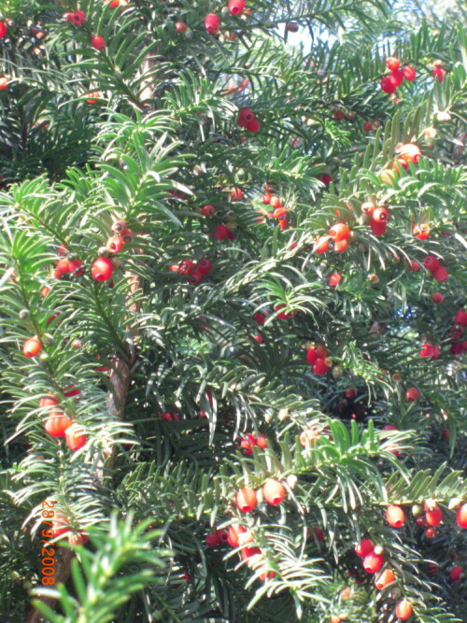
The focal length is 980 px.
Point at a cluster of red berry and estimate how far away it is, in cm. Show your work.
Pixel: (242, 542)
Edges: (216, 530), (275, 573)
Apparent span = sqrt((275 - 216)^2 + (573 - 530)^2) = 73 px
Physical span ≈ 3.6 cm
Distance from the camera = focal length * physical span / apparent span = 980 * 3.6 / 73 = 48.3 cm
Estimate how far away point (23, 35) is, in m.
0.66
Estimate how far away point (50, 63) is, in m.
0.65
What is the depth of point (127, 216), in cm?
49.3
